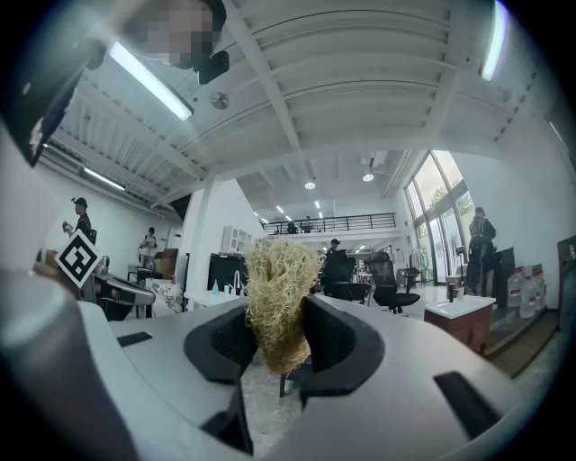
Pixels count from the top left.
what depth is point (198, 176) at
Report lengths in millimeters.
2238 millimeters

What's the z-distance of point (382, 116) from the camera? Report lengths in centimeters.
118.2 centimeters

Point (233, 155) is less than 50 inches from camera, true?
nope

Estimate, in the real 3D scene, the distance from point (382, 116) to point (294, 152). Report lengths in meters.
1.230 meters

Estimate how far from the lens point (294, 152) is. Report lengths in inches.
65.8 inches

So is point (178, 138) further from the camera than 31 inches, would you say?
yep

